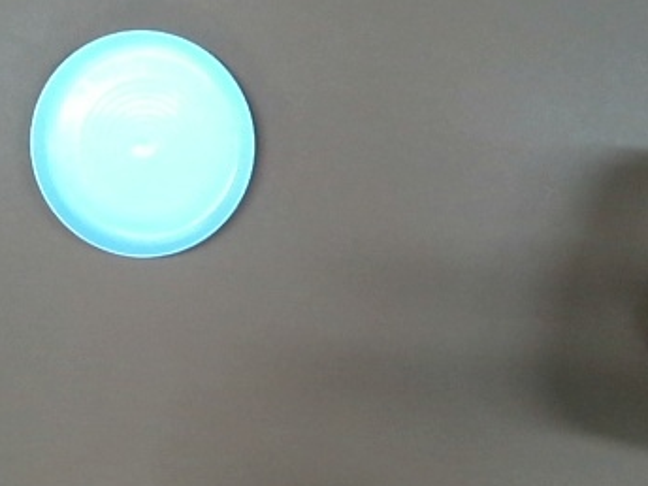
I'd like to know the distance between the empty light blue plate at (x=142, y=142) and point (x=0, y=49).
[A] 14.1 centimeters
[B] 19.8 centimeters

[A] 14.1 centimeters

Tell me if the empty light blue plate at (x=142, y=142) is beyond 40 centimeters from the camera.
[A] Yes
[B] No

[A] Yes

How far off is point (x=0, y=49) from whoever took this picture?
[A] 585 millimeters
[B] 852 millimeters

[A] 585 millimeters

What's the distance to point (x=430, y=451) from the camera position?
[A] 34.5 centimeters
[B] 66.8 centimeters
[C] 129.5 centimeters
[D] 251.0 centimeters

[B] 66.8 centimeters

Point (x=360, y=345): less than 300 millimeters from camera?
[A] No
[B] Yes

[A] No

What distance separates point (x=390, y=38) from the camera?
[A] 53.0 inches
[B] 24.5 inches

[B] 24.5 inches

